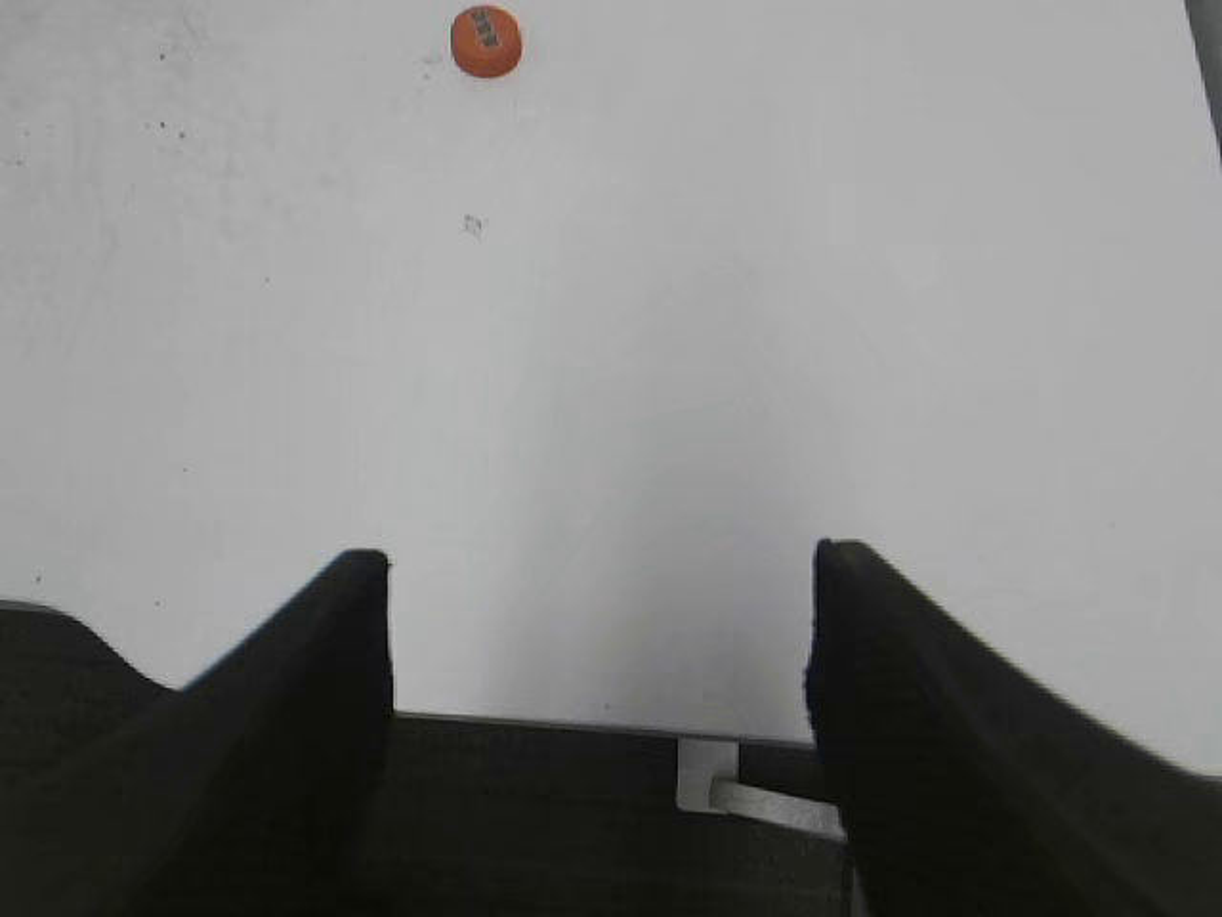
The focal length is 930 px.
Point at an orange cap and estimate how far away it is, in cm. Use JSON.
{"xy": [485, 39], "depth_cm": 38.6}
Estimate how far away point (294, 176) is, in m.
0.369
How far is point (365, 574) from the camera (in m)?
0.107
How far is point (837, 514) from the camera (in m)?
0.331
